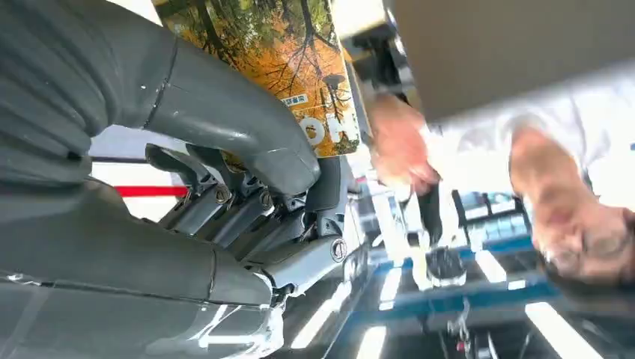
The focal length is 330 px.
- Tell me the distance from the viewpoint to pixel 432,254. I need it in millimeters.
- 1961 millimeters
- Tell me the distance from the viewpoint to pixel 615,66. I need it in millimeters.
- 211 millimeters
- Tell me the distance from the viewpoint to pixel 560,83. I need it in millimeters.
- 219 millimeters
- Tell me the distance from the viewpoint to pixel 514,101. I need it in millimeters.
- 228 millimeters
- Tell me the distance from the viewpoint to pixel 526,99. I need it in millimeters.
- 225 millimeters
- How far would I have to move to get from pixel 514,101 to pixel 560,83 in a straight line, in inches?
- 1.2 inches
